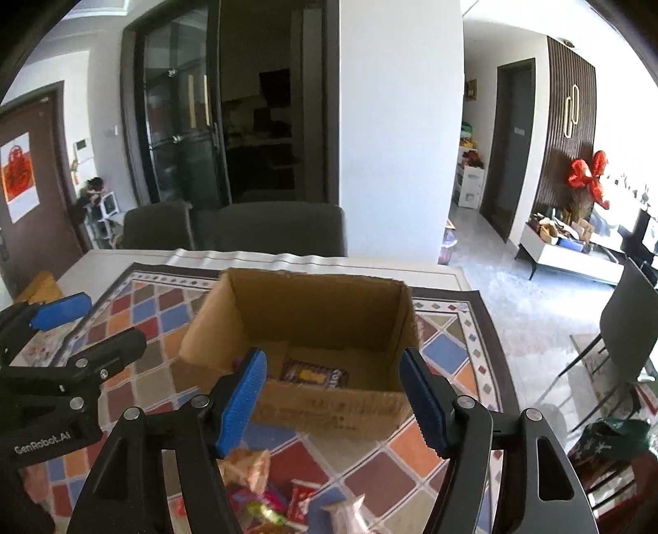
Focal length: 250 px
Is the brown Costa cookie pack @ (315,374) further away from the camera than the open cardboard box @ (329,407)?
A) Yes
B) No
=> A) Yes
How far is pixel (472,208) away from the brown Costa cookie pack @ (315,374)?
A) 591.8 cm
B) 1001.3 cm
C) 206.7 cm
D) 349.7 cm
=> D) 349.7 cm
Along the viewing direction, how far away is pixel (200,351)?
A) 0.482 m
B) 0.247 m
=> B) 0.247 m
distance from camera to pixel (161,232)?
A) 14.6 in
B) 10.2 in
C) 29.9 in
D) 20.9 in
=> C) 29.9 in
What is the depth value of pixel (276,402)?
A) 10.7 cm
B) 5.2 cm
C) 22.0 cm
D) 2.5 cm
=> C) 22.0 cm
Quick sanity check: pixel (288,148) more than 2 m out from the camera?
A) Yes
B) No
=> A) Yes
